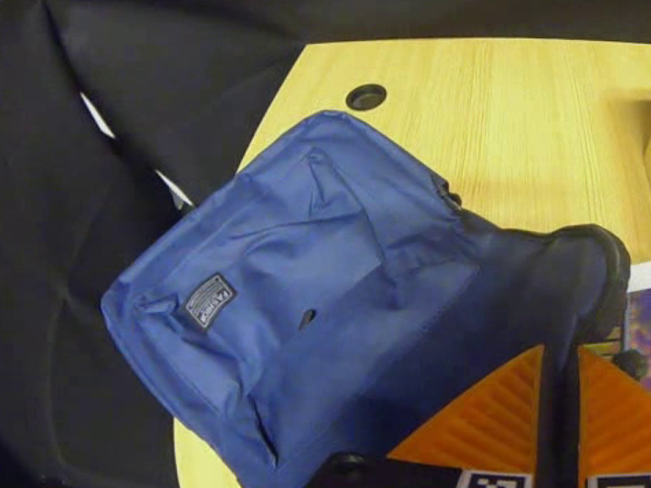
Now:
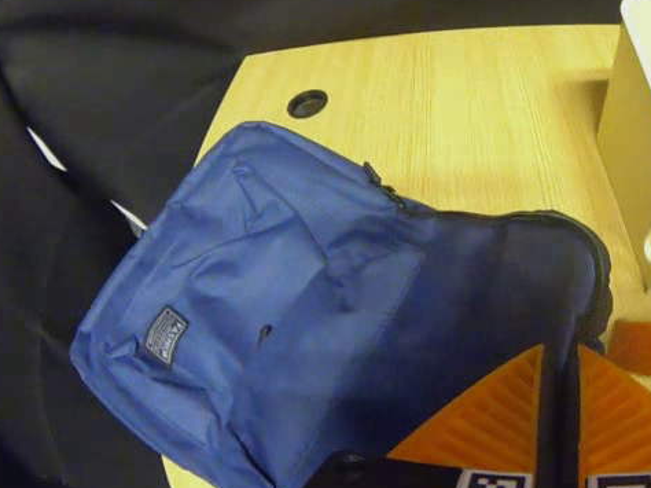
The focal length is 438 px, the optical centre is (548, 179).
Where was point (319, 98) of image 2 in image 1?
[378, 92]
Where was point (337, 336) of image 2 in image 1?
[379, 331]
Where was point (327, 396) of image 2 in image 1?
[353, 387]
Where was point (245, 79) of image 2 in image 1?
[305, 67]
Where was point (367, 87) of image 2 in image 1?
[425, 86]
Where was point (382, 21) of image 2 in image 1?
[445, 24]
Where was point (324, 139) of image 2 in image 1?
[390, 134]
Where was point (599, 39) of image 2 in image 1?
out of view
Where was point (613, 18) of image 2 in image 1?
out of view
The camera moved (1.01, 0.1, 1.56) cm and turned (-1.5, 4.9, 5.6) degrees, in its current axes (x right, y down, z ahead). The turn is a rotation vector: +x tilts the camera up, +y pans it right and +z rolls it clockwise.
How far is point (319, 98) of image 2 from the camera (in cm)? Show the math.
In image 1: (378, 92)
Lens distortion: too large to triangulate
Depth ≈ 51.3 cm
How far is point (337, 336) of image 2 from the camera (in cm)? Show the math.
In image 1: (379, 331)
Lens distortion: too large to triangulate
Depth ≈ 24.8 cm
